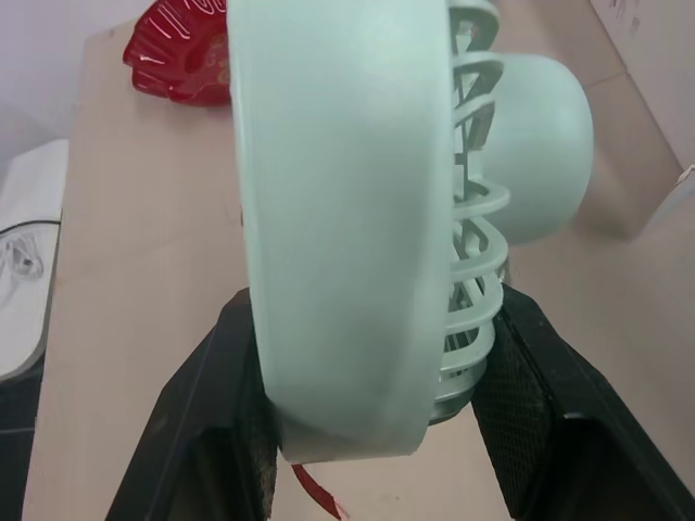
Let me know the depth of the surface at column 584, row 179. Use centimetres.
approximately 9.7 centimetres
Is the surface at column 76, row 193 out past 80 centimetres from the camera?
no
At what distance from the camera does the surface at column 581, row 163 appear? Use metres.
approximately 0.096 metres
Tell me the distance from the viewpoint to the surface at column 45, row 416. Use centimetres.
approximately 31.0 centimetres
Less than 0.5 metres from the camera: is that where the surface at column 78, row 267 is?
yes
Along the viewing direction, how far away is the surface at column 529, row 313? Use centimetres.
approximately 7.3 centimetres
